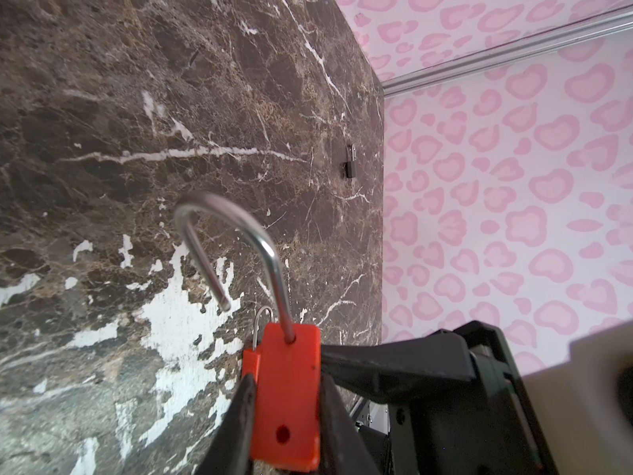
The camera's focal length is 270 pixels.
Prompt: How far off is the spot at (x=147, y=235) from whoever took this picture? No need to be exact.
Response: ~17 cm

Prompt: How far off is the spot at (x=575, y=27) from whoever took this picture? No need to be exact.
Response: ~62 cm

Prompt: How far off is the spot at (x=53, y=275) from whoever took this picture? No need to be exact.
Response: ~13 cm

Prompt: How far off is the spot at (x=467, y=202) from whoever took this picture? No need to be exact.
Response: ~74 cm

Prompt: How far off is the spot at (x=213, y=16) from whoever took this picture? No need to be exact.
Response: ~22 cm

Prompt: How far off is the spot at (x=518, y=229) from whoever took this picture? No need to be exact.
Response: ~70 cm

Prompt: Camera-to-spot at (x=561, y=26) range? No need to be exact.
Response: ~63 cm

Prompt: So how far is the spot at (x=575, y=27) from the spot at (x=53, y=275)? No need to be exact.
Response: ~94 cm

